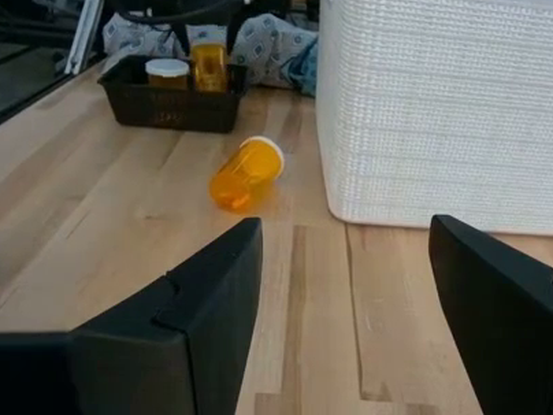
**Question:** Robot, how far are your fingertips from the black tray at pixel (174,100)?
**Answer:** 41.3 centimeters.

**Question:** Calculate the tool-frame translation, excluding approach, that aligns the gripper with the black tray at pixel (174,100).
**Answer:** 16.0 centimeters left and 4.4 centimeters down.

